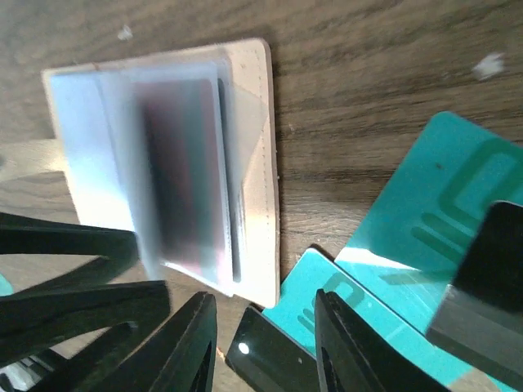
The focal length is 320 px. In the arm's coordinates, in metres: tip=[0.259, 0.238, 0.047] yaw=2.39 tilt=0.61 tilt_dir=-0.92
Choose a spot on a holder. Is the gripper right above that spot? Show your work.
Holder: pixel (257, 164)
Where the gripper would land: (316, 261)
Error right in the image ≈ -0.026 m
Error up in the image ≈ 0.035 m
Image right, in the arm's axes = (cos(yaw), sin(yaw)) = (cos(2.39), sin(2.39)) = (-0.731, 0.683)
Image up, in the arm's axes = (-sin(yaw), cos(yaw)) = (-0.683, -0.731)
Move = error right × image right + error up × image up = -0.026 × (-0.731, 0.683) + 0.035 × (-0.683, -0.731) = (-0.005, -0.043) m
Goal = tip + move = (0.259, 0.238) + (-0.005, -0.043) = (0.254, 0.195) m
Distance to move = √((-0.005)² + (-0.043)²) = 0.043 m
Lined up (within 0.02 m)? 0.043 ≥ 0.02, so no
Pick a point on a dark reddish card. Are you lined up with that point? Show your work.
Dark reddish card: pixel (184, 171)
Where the gripper would land: (316, 261)
Error right in the image ≈ -0.061 m
Error up in the image ≈ 0.028 m
Image right, in the arm's axes = (cos(yaw), sin(yaw)) = (cos(2.39), sin(2.39)) = (-0.731, 0.683)
Image up, in the arm's axes = (-sin(yaw), cos(yaw)) = (-0.683, -0.731)
Move = error right × image right + error up × image up = -0.061 × (-0.731, 0.683) + 0.028 × (-0.683, -0.731) = (0.025, -0.062) m
Goal = tip + move = (0.259, 0.238) + (0.025, -0.062) = (0.284, 0.176) m
Distance to move = √(0.025² + (-0.062)²) = 0.067 m
Lined up (within 0.02 m)? 0.067 ≥ 0.02, so no
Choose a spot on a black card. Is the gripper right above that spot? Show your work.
Black card: pixel (273, 363)
Where the gripper would land: (316, 261)
Error right in the image ≈ -0.020 m
Error up in the image ≈ -0.067 m
Image right, in the arm's axes = (cos(yaw), sin(yaw)) = (cos(2.39), sin(2.39)) = (-0.731, 0.683)
Image up, in the arm's axes = (-sin(yaw), cos(yaw)) = (-0.683, -0.731)
Move = error right × image right + error up × image up = -0.020 × (-0.731, 0.683) + (-0.067) × (-0.683, -0.731) = (0.060, 0.035) m
Goal = tip + move = (0.259, 0.238) + (0.060, 0.035) = (0.319, 0.273) m
Distance to move = √(0.060² + 0.035²) = 0.069 m
Lined up (within 0.02 m)? 0.069 ≥ 0.02, so no
